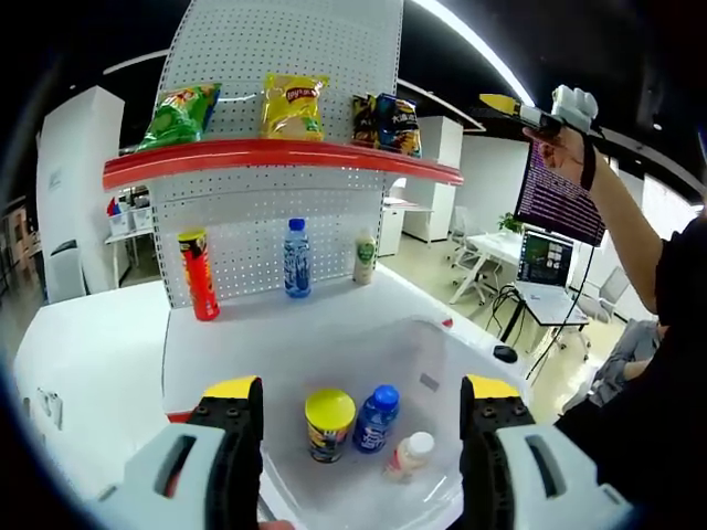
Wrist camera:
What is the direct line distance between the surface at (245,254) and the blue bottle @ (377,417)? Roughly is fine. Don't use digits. Twenty inches
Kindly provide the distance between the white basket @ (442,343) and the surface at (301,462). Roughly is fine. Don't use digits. Fifteen inches
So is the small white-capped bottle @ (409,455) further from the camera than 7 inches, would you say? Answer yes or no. Yes
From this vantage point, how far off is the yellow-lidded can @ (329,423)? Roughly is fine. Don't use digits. Ten inches
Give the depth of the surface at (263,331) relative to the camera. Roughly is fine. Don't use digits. Nineteen inches
